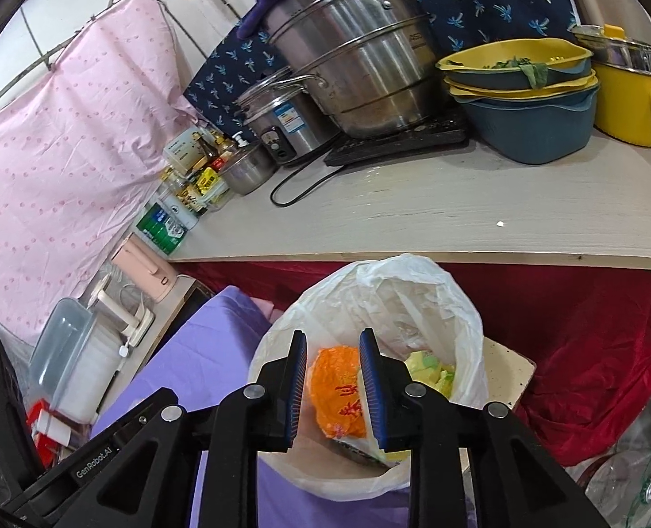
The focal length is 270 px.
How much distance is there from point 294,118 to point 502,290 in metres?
0.593

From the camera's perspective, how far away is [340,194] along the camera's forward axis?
1.546ft

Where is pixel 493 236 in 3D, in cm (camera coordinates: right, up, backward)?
(16.8, 2.9, -23.8)

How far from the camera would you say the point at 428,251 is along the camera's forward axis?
274 millimetres

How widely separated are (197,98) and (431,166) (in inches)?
45.03

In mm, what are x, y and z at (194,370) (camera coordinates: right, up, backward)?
(-231, -185, -416)

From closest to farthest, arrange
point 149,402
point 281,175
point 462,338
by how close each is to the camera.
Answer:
1. point 149,402
2. point 462,338
3. point 281,175

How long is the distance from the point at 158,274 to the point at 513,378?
1018mm

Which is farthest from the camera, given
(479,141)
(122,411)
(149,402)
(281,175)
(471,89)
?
(281,175)

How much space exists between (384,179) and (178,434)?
1.432ft

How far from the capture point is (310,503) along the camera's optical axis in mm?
188

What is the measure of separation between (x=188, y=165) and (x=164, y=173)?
118 mm

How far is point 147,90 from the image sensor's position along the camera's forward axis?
816 mm

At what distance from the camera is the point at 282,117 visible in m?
0.612

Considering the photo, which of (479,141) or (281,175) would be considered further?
(281,175)

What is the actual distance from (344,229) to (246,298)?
29.8 centimetres

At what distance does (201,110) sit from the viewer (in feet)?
3.461

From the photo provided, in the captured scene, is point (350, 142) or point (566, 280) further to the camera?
point (350, 142)

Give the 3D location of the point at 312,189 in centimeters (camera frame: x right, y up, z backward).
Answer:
(-2.8, 15.4, -55.3)

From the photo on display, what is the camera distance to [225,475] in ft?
0.151

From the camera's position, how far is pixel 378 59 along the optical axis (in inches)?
12.71

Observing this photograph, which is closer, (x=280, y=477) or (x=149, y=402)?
(x=149, y=402)

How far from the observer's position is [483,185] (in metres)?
0.293
